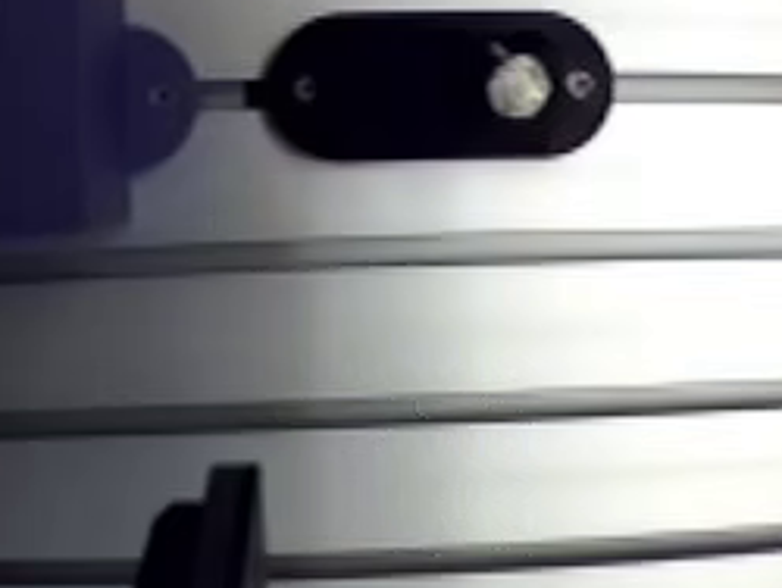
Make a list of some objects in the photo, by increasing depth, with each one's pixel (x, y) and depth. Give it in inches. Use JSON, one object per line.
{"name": "silver metal bolt", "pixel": [520, 86], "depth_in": 12.2}
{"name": "black oval plate", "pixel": [345, 86], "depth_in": 13.8}

